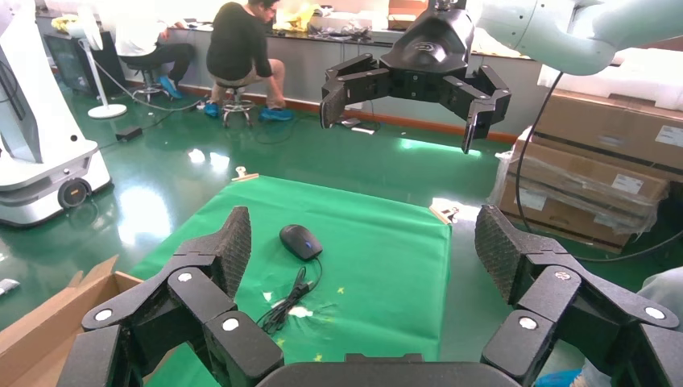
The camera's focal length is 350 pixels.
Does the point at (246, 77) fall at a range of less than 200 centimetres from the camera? No
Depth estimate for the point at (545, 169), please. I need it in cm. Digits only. 182.5
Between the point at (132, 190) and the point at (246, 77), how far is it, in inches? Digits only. 52.9
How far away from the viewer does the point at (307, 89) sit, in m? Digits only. 3.460
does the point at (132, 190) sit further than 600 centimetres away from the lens No
